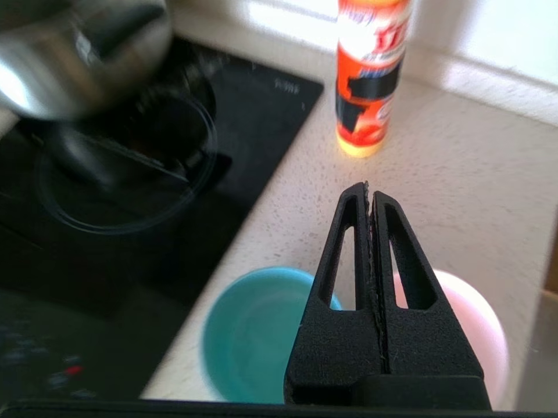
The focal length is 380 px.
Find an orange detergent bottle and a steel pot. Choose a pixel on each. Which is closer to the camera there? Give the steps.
Orange detergent bottle: pixel (373, 19), depth ≈ 25.7 cm
Steel pot: pixel (58, 56), depth ≈ 34.7 cm
Comparison: 25.7 < 34.7
Closer: orange detergent bottle
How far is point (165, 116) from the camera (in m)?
0.421
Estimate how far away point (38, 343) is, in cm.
32.1
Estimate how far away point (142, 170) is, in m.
0.392
